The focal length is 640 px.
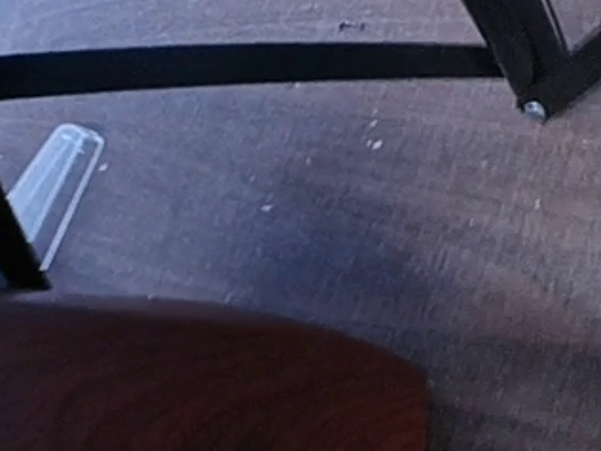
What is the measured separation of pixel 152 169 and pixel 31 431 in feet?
0.717

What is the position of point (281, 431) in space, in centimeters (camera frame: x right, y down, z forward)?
(-0.3, 4.1, 12.5)

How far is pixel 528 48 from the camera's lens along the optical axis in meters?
0.155

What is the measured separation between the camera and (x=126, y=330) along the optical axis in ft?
0.345

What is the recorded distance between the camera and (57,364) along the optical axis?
0.094m

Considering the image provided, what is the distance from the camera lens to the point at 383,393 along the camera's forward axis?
15.5cm

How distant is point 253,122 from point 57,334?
185 millimetres

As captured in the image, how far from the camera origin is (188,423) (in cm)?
10.9

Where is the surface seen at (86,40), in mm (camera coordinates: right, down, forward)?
(-143, -124, 404)

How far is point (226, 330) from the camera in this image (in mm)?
123

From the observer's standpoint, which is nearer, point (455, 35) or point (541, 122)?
point (541, 122)

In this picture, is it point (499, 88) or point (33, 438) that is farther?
point (499, 88)

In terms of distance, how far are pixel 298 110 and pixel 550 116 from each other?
112 mm

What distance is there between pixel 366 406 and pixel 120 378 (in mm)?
68

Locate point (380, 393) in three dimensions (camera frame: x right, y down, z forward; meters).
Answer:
(0.020, 0.041, 0.154)

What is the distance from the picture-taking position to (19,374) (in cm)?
8.9

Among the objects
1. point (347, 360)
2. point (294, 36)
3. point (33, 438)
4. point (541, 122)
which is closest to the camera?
point (33, 438)

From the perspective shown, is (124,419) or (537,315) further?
(537,315)

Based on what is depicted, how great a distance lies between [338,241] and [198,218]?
0.072 metres

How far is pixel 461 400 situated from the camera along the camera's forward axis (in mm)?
171

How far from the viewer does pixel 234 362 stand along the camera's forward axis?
121 mm

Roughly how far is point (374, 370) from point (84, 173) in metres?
0.230

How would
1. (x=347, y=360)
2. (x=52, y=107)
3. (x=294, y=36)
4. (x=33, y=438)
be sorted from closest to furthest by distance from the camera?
1. (x=33, y=438)
2. (x=347, y=360)
3. (x=294, y=36)
4. (x=52, y=107)
